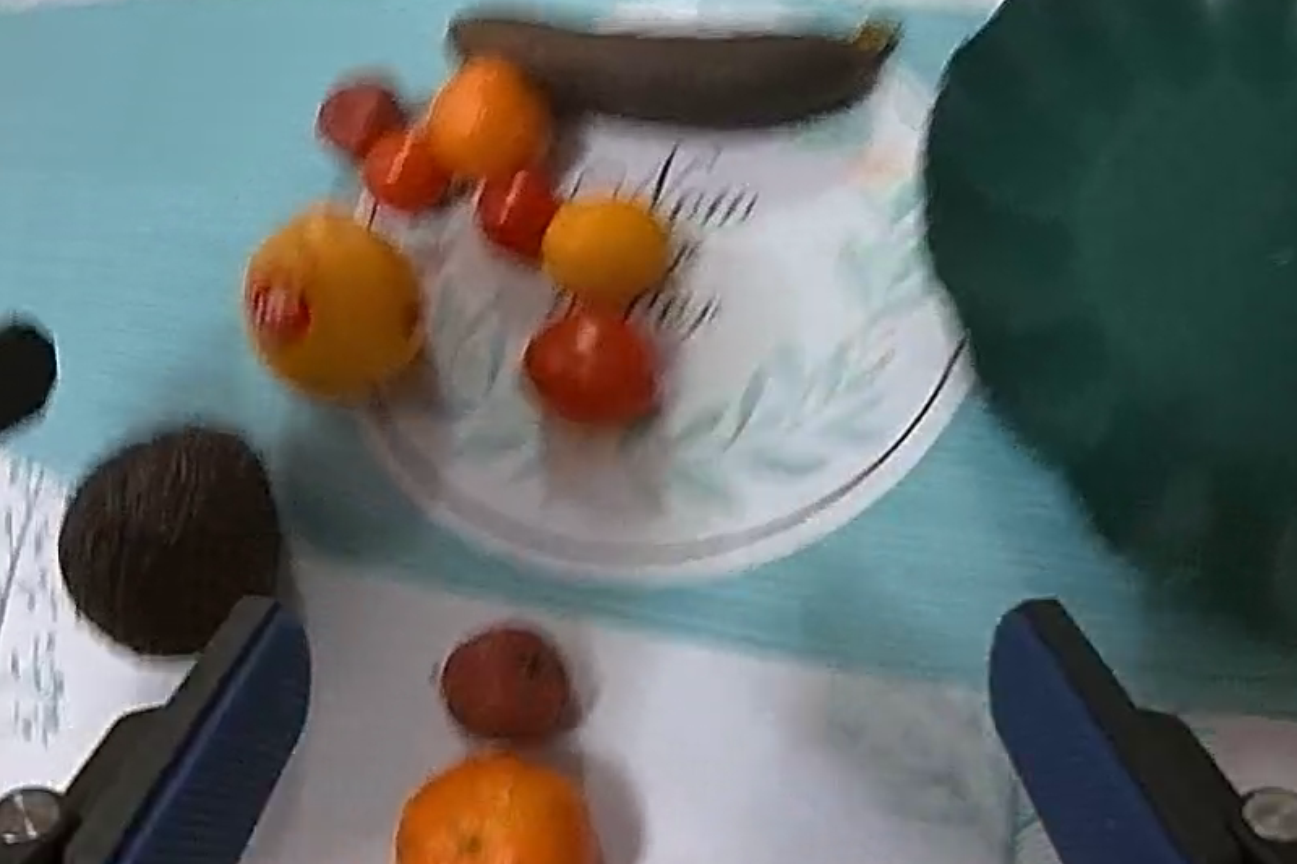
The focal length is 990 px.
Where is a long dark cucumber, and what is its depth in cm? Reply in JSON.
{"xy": [659, 75], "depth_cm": 29.3}
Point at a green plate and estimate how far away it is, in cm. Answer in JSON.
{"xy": [1254, 266], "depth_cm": 25.7}
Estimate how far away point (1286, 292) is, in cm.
25.1
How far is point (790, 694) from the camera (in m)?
0.232
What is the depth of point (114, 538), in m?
0.213
